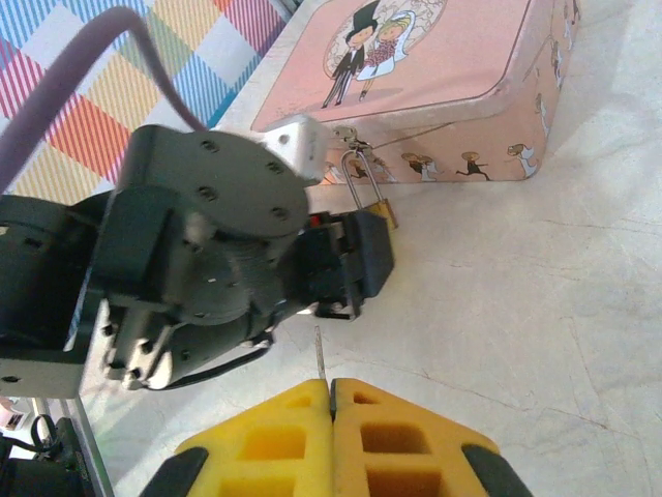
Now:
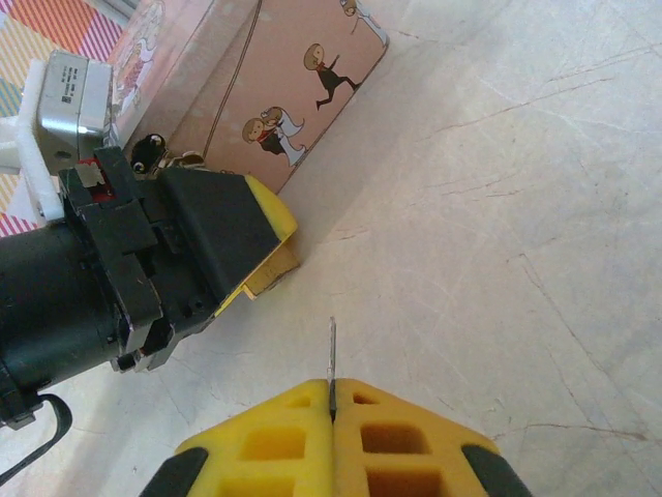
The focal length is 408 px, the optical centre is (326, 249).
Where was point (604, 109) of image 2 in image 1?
[647, 251]
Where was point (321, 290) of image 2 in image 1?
[427, 293]
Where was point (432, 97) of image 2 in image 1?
[541, 195]
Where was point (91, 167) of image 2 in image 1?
moved
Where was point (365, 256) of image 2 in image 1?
[465, 282]
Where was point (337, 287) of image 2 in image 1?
[440, 295]
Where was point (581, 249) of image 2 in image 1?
[606, 326]
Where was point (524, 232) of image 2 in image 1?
[576, 305]
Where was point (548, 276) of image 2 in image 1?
[582, 334]
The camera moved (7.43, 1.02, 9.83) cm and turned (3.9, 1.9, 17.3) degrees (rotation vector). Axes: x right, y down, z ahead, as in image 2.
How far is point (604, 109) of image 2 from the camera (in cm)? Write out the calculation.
In image 1: (647, 251)
Lens distortion: small
With the camera's turn undone = (647, 251) rotated by (-3.9, -1.9, -17.3) degrees = (615, 187)
Disparity in y = 187 - 109 = 78 px
Pixels from centre = 187 - 249 = -62 px
Depth = (focal length * move down - pixels from centre * move ahead) / disparity = (408 * 1.02 - (-62) * 9.83) / 78 = (416.16 - (-609.46)) / 78 = 1025.62 / 78 = 13.1 cm
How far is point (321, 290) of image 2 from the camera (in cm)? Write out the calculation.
In image 1: (427, 293)
Lens distortion: small
With the camera's turn undone = (427, 293) rotated by (-3.9, -1.9, -17.3) degrees = (426, 290)
Disparity in x = 426 - 321 = 105 px
Pixels from centre = 426 - 326 = 100 px
Depth = (focal length * move right - pixels from centre * move ahead) / disparity = (408 * 7.43 - 100 * 9.83) / 105 = (3031.44 - 983) / 105 = 2048.44 / 105 = 19.5 cm
